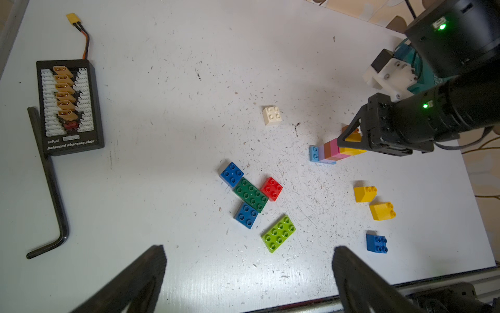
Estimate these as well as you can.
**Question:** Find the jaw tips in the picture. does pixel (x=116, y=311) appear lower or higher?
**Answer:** Lower.

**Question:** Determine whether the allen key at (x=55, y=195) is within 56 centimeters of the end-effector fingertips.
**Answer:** Yes.

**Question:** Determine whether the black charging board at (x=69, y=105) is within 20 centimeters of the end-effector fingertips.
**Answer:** No.

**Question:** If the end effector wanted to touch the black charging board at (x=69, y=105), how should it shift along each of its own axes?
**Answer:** Left by 27.5 centimeters, up by 3.3 centimeters, forward by 20.7 centimeters.

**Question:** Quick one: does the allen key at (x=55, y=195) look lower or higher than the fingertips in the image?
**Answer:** Higher.

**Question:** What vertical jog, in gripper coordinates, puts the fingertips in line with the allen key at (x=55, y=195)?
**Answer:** Down by 7.3 centimeters.

